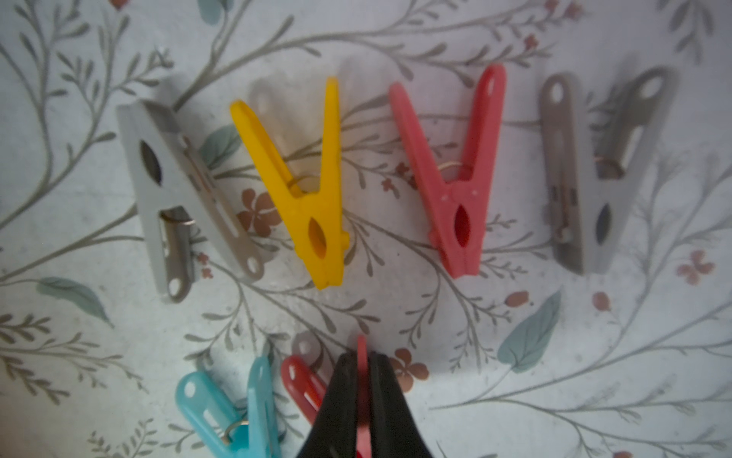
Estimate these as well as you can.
Depth aside, aligning with the red clothespin located at (304, 382) needs a move of 2.3 centimeters left and 0.4 centimeters down.
